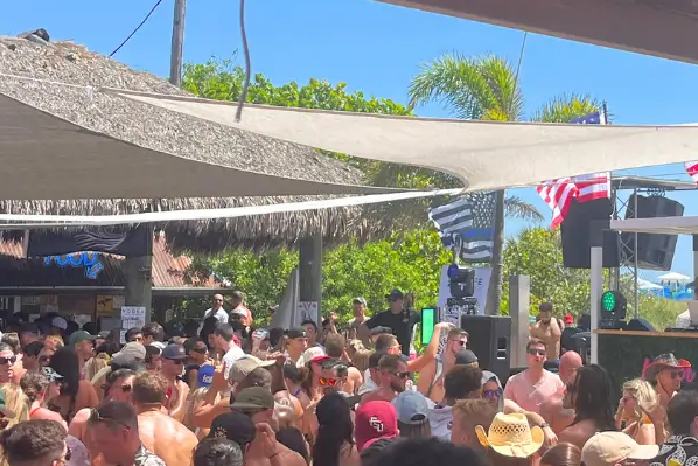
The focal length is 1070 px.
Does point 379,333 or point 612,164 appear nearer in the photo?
point 612,164

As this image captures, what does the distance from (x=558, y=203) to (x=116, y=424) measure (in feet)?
35.0

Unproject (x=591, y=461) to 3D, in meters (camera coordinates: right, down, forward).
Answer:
(0.87, 0.82, 3.73)

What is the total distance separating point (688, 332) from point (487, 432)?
720cm

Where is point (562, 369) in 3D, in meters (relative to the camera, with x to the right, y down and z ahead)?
(1.69, 1.08, 8.31)

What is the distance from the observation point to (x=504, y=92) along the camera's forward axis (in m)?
20.2

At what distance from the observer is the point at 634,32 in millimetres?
2378

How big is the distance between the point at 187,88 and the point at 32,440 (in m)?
24.1

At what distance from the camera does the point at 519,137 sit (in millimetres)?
5612

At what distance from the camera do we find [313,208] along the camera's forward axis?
7.11m

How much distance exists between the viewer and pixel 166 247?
52.6 feet

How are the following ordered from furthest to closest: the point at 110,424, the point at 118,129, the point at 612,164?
the point at 118,129 → the point at 612,164 → the point at 110,424

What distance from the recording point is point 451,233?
15299 mm

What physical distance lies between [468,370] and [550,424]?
1159mm

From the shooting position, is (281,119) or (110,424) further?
(281,119)

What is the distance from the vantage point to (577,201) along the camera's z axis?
1515cm

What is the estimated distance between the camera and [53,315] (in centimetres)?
1525

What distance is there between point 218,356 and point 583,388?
210 inches

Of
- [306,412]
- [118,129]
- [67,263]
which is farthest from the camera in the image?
[67,263]

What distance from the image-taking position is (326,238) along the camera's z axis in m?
16.4

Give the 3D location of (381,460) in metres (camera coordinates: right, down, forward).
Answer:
(0.04, 0.29, 1.37)

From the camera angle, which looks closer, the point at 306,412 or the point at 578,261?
the point at 306,412

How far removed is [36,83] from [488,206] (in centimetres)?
1026
